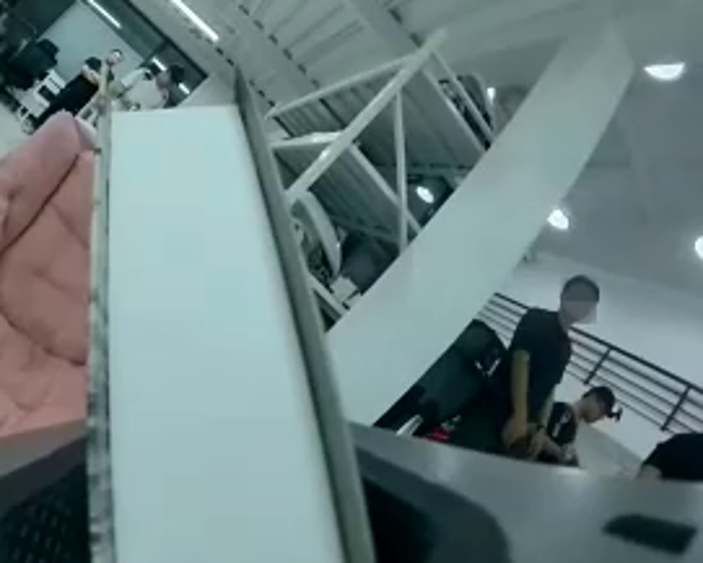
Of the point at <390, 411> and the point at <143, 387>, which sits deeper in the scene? The point at <390, 411>.
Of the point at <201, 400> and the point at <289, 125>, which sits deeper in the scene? The point at <289, 125>.
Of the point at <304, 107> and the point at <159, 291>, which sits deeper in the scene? The point at <304, 107>.
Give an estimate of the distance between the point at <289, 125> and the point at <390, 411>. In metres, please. 2.24 m.
